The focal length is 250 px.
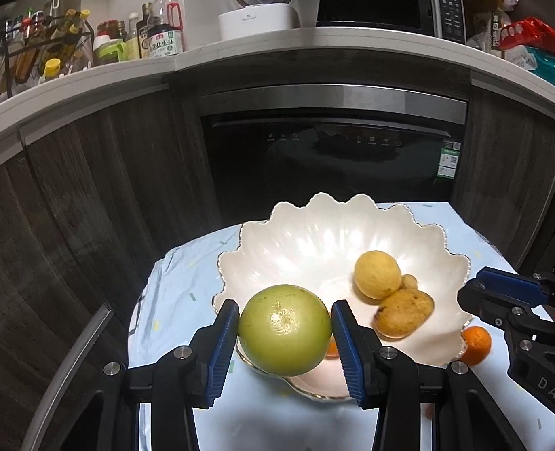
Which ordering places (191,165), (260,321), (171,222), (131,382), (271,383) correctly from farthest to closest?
(191,165) → (171,222) → (271,383) → (260,321) → (131,382)

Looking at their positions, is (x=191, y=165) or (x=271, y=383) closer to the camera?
(x=271, y=383)

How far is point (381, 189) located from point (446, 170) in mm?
156

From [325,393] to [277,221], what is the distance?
0.745 ft

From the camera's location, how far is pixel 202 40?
0.583 m

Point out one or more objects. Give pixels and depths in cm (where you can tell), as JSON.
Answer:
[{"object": "white countertop", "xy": [86, 85]}, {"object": "white scalloped bowl", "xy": [288, 243], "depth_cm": 33.0}, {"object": "large green round fruit", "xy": [285, 329], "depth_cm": 9.5}, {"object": "built-in dishwasher", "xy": [336, 158], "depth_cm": 50.6}]

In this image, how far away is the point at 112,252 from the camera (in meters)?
0.385

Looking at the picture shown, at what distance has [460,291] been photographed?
124 mm

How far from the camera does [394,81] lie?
14.72 inches

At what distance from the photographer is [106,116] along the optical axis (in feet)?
1.079

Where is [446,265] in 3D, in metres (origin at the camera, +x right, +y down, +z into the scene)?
(0.203, 0.045, 0.247)

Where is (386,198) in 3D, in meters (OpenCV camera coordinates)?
(0.247, -0.065, 0.525)

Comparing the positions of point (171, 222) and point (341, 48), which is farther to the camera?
point (171, 222)

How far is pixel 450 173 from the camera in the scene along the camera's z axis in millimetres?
431

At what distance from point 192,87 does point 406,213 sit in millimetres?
514

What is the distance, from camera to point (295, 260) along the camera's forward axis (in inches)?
12.85

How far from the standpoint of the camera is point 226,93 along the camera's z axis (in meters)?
0.483

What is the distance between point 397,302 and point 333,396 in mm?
127
